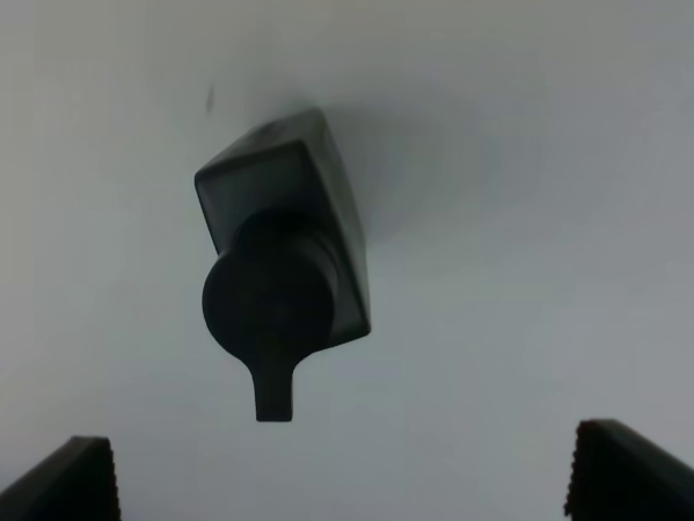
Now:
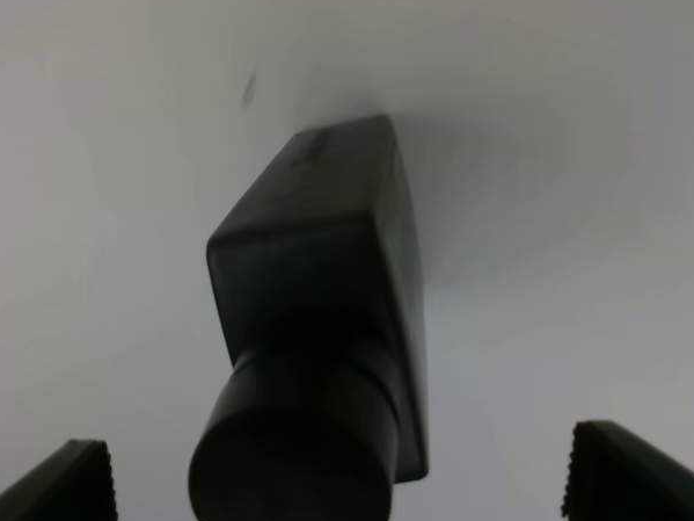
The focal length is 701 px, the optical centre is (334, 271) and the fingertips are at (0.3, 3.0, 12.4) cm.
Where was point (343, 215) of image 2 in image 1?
[285, 144]
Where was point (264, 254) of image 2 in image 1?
[235, 180]
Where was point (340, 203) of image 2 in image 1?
[283, 140]
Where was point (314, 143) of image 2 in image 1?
[263, 128]
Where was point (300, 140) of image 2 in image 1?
[253, 129]
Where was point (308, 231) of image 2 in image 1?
[264, 158]
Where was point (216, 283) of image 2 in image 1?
[204, 205]
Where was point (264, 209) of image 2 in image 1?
[231, 153]
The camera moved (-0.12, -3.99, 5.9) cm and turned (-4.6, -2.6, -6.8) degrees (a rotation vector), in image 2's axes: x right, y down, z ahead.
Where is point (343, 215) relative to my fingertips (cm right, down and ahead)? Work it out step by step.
In image 1: (285, 144)
Lens distortion: small
With the camera's turn undone = (285, 144) rotated by (4.6, 2.6, 6.8) degrees = (335, 82)
Disparity in y = 82 − 215 = -133 px
Pixels from centre = 82 − 271 = -189 px
Depth = (focal length × move down − pixels from centre × move ahead) ÷ disparity = (701 × (-3.99) − (-189) × 5.9) ÷ (-133) = (-2796.99 − (-1115.1)) ÷ (-133) = -1681.89 ÷ (-133) = 12.6 cm
Right of the camera = (x − centre x) × depth ÷ focal length = (343 − 334) × 12.6 ÷ 701 = 0.2 cm
Down from the camera = (y − centre y) × depth ÷ focal length = (215 − 271) × 12.6 ÷ 701 = -1.0 cm
Offset = (right, down, depth) − fingertips = (0.2, -1.0, 12.6) − (0.3, 3.0, 12.4) = (-0.1, -4.0, 0.2) cm
Between the fingers? no
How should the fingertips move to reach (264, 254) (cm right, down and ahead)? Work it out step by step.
In image 1: (235, 180)
Lens distortion: small
With the camera's turn undone = (235, 180) rotated by (4.6, 2.6, 6.8) degrees = (281, 113)
Disparity in y = 113 − 254 = -141 px
Pixels from centre = 113 − 271 = -158 px
Depth = (focal length × move down − pixels from centre × move ahead) ÷ disparity = (701 × (-3.99) − (-158) × 5.9) ÷ (-141) = (-2796.99 − (-932.2)) ÷ (-141) = -1864.79 ÷ (-141) = 13.2 cm
Right of the camera = (x − centre x) × depth ÷ focal length = (264 − 334) × 13.2 ÷ 701 = -1.3 cm
Down from the camera = (y − centre y) × depth ÷ focal length = (254 − 271) × 13.2 ÷ 701 = -0.3 cm
Offset = (right, down, depth) − fingertips = (-1.3, -0.3, 13.2) − (0.3, 3.0, 12.4) = (-1.6, -3.3, 0.8) cm
Between the fingers? no
